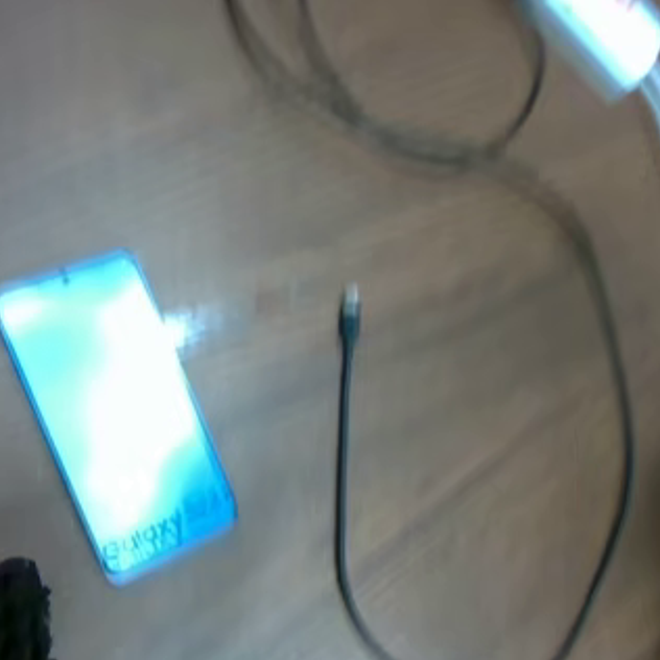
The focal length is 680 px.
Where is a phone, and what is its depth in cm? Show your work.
Pixel: (86, 335)
Opposite edges: (58, 270), (180, 554)
Apparent span = sqrt((180 - 58)^2 + (554 - 270)^2) = 309 px
Real span: about 16.4 cm
Distance from the camera = focal length * real span / apparent span = 680 * 16.4 / 309 = 36.1 cm
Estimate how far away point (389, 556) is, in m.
0.416
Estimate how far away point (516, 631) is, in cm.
44.5
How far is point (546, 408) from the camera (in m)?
0.477
